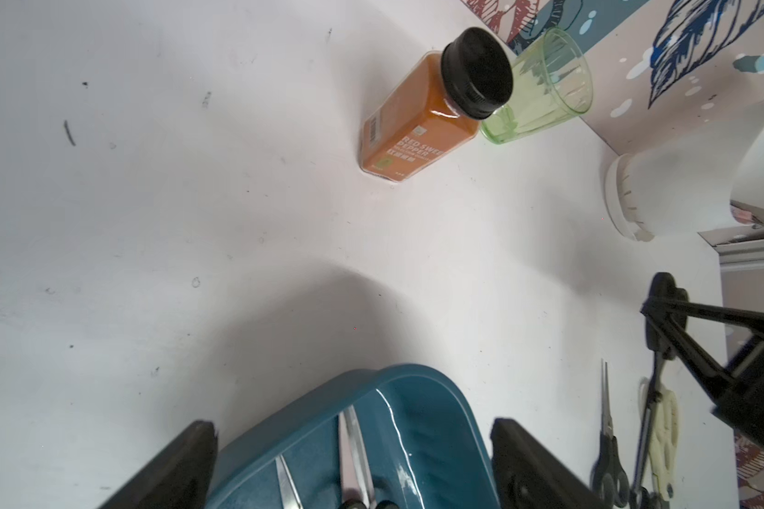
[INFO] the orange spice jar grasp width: 2.1 in
